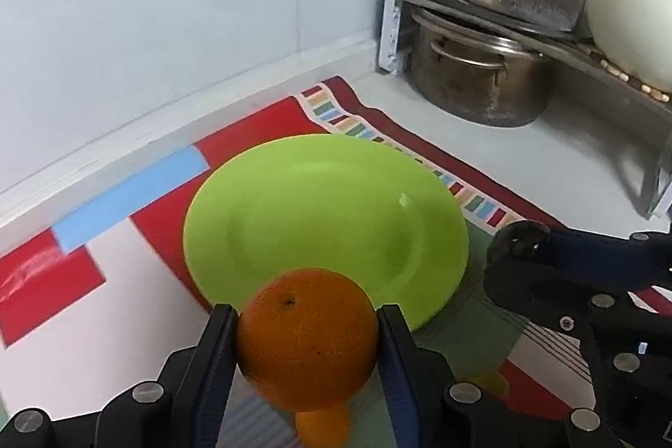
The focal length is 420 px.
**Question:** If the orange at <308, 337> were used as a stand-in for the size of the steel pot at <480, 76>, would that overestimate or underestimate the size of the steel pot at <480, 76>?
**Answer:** underestimate

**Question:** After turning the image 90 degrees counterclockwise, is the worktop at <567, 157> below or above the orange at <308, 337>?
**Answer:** above

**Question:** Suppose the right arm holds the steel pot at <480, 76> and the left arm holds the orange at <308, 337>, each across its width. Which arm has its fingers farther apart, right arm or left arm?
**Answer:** right arm

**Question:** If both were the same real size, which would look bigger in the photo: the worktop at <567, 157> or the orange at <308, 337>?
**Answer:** the orange

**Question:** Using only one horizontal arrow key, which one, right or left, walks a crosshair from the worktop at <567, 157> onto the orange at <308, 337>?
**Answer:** left

